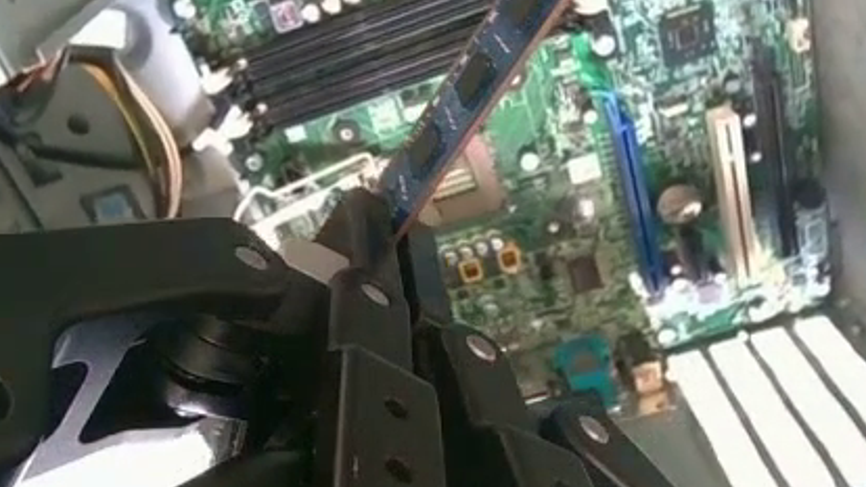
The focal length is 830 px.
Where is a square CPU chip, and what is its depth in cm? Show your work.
Position in the image: (687, 28)
Edges: (660, 43), (714, 27)
Apparent size = √((714 - 660)² + (43 - 27)²) = 56 px
Actual size ≈ 2.2 cm
Distance = focal length · actual size / apparent size = 830 · 2.2 / 56 = 32.6 cm
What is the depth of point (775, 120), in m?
0.348
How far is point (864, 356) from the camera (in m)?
0.372
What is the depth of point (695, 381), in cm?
39.5
